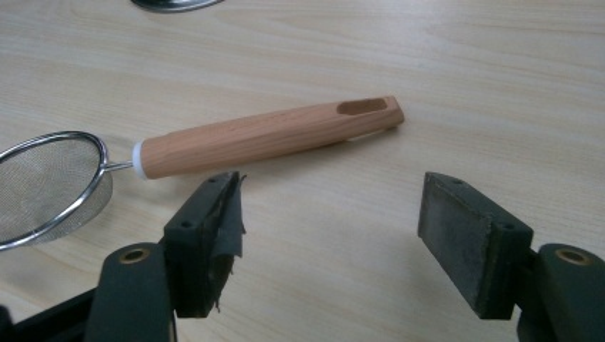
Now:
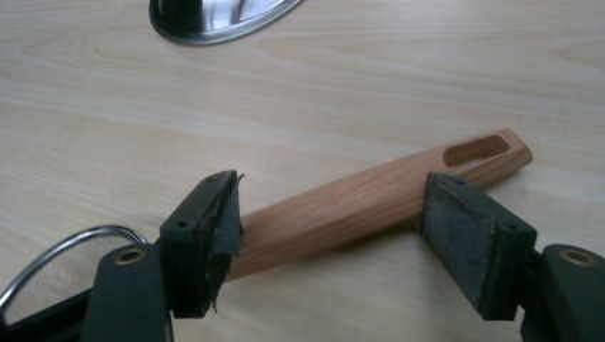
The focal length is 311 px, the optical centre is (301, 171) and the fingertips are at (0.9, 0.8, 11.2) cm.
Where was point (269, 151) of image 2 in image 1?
[210, 90]
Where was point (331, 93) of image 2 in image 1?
[264, 50]
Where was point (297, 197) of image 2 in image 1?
[224, 121]
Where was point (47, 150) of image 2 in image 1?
[18, 88]
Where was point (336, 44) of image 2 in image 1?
[273, 17]
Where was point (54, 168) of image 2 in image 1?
[23, 101]
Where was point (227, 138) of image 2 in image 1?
[178, 81]
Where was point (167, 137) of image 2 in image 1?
[128, 79]
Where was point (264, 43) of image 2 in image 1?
[219, 13]
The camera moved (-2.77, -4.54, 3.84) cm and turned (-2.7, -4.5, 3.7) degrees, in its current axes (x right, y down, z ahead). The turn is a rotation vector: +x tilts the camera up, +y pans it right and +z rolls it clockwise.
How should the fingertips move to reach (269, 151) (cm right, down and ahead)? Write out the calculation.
In image 1: (210, 90)
Lens distortion: small
With the camera's turn undone = (210, 90) rotated by (2.7, 4.5, -3.7) degrees = (230, 81)
Parallax in y = 81 - 151 = -70 px
Pixels from centre = 81 - 171 = -90 px
Depth = (focal length × move down - pixels from centre × move ahead) / parallax = (311 × (-4.54) - (-90) × 3.84) / (-70) = (-1411.94 - (-345.6)) / (-70) = -1066.34 / (-70) = 15.2 cm
Right of the camera = (x - centre x) × depth / focal length = (269 - 301) × 15.2 / 311 = -1.6 cm
Down from the camera = (y - centre y) × depth / focal length = (151 - 171) × 15.2 / 311 = -1.0 cm
Offset = (right, down, depth) - fingertips = (-1.6, -1.0, 15.2) - (0.9, 0.8, 11.2) = (-2.5, -1.8, 4.0) cm
Between the fingers? no
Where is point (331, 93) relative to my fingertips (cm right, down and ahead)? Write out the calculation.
In image 1: (264, 50)
Lens distortion: small
With the camera's turn undone = (264, 50) rotated by (2.7, 4.5, -3.7) degrees = (280, 36)
Parallax in y = 36 - 93 = -57 px
Pixels from centre = 36 - 171 = -135 px
Depth = (focal length × move down - pixels from centre × move ahead) / parallax = (311 × (-4.54) - (-135) × 3.84) / (-57) = (-1411.94 - (-518.4)) / (-57) = -893.54 / (-57) = 15.7 cm
Right of the camera = (x - centre x) × depth / focal length = (331 - 301) × 15.7 / 311 = 1.5 cm
Down from the camera = (y - centre y) × depth / focal length = (93 - 171) × 15.7 / 311 = -3.9 cm
Offset = (right, down, depth) - fingertips = (1.5, -3.9, 15.7) - (0.9, 0.8, 11.2) = (0.6, -4.7, 4.5) cm
Between the fingers? no
